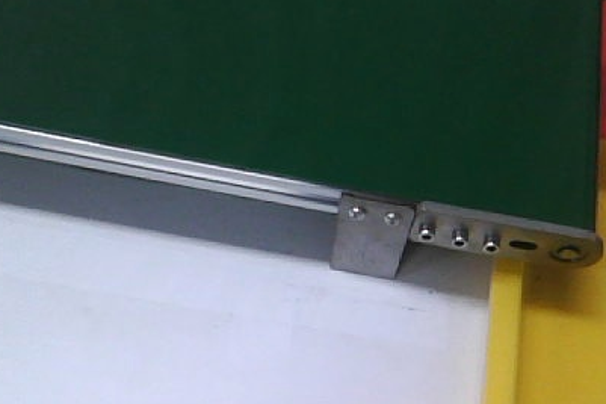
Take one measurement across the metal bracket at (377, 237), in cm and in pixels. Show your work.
Actual size ≈ 3.3 cm
Edge pixels: (336, 230), (406, 243)
Apparent size = √((406 − 336)² + (243 − 230)²) = 71 px
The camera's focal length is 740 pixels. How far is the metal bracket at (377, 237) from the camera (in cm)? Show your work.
Depth = focal length × actual size ÷ apparent size = 740 × 3.3 ÷ 71 = 34.4 cm
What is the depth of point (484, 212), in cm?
31.6
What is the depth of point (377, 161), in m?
0.325
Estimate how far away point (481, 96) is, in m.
0.342
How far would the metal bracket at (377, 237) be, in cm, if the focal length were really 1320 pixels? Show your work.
Depth = focal length × actual size ÷ apparent size = 1320 × 3.3 ÷ 71 = 61.4 cm
